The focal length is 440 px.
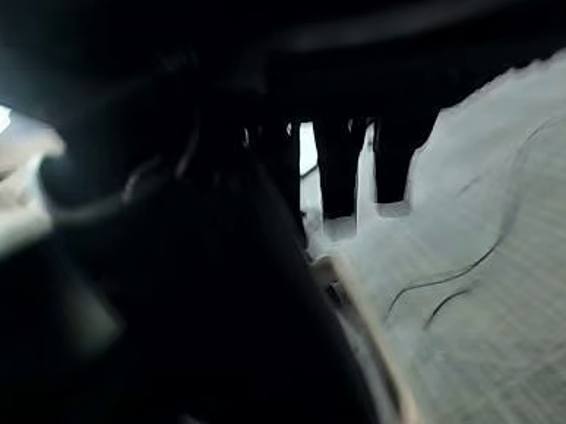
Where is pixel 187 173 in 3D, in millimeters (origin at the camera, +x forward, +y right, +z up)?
(54, -11, 4)

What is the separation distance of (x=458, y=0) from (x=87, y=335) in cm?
8.2

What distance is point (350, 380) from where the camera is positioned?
0.242 feet

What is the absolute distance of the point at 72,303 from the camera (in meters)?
0.084

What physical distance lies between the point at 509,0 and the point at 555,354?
81.3 cm

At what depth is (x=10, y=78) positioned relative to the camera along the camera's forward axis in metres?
0.051

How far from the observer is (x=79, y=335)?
0.281ft

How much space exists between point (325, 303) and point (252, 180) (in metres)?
0.026

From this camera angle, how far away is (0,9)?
1.89 inches

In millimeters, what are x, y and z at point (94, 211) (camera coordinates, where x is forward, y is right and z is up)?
(55, -23, 0)

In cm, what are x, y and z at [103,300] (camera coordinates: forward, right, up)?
(6.2, -2.6, -1.3)

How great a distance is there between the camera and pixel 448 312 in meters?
0.978

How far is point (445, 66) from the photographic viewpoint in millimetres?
53

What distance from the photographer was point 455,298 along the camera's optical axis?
100.2cm

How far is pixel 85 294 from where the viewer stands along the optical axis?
0.084 m

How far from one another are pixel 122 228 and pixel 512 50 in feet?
0.168
